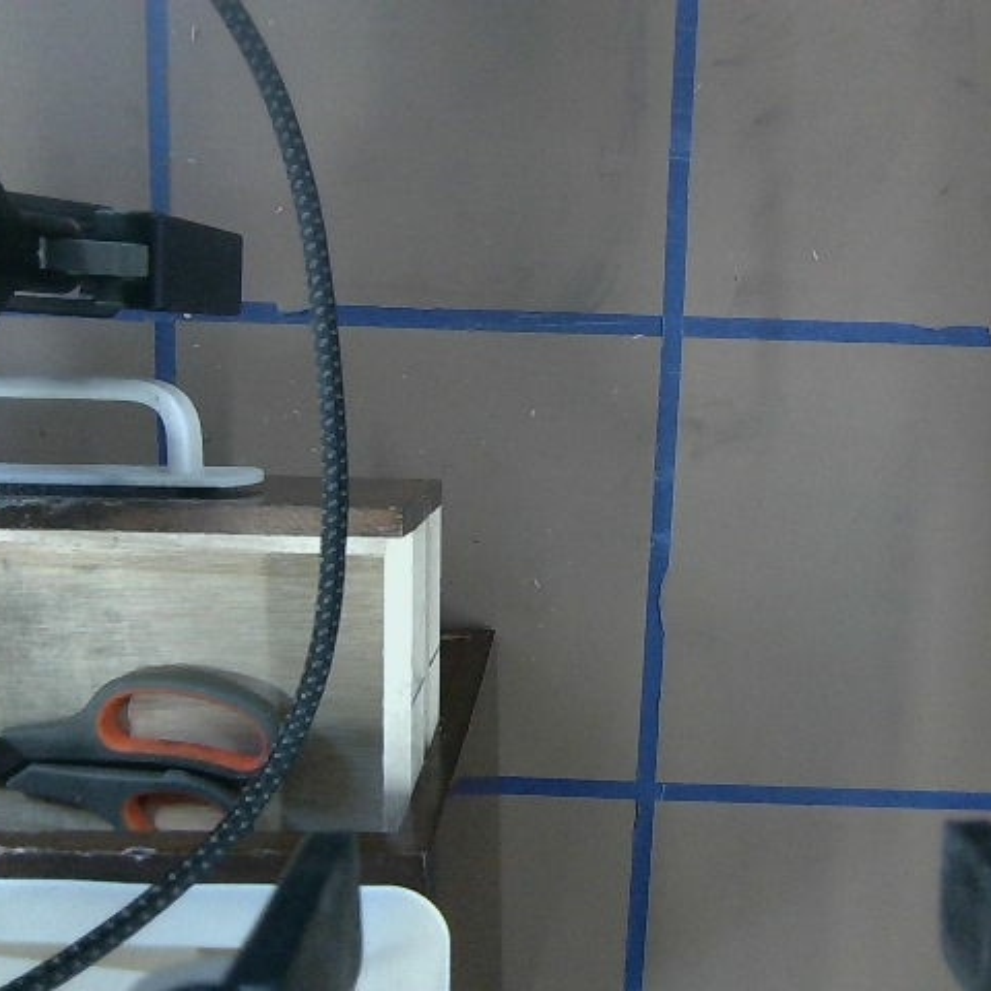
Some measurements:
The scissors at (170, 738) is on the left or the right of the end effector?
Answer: Left
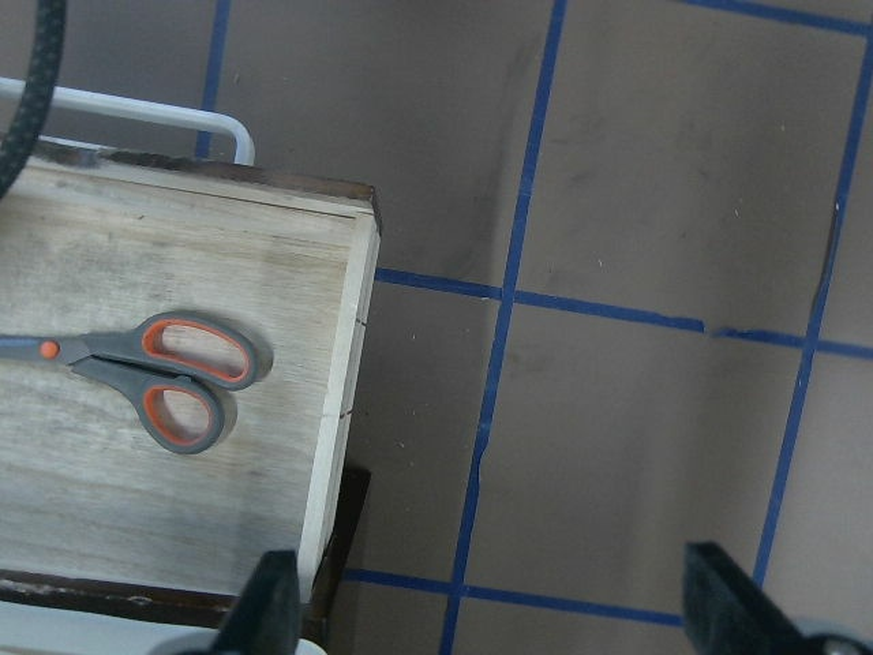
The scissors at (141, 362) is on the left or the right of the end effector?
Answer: Left
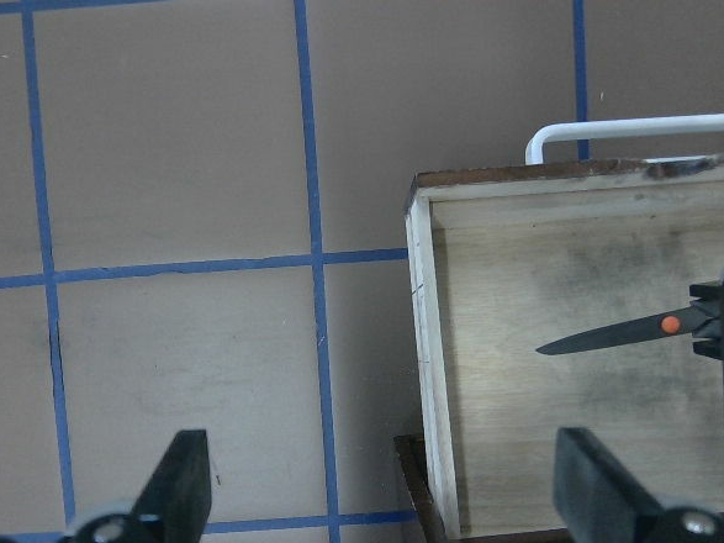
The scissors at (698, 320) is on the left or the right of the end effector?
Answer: Right
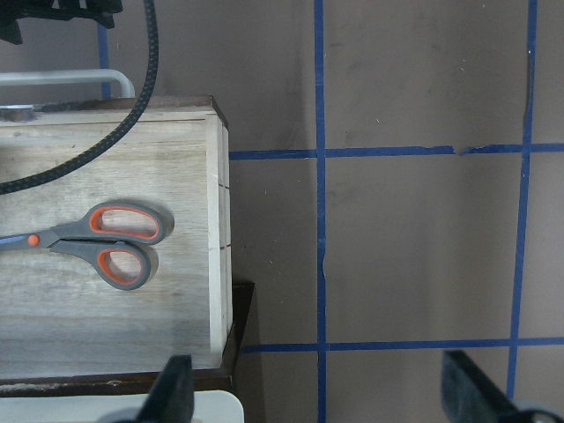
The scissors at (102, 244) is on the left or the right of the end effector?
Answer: Left
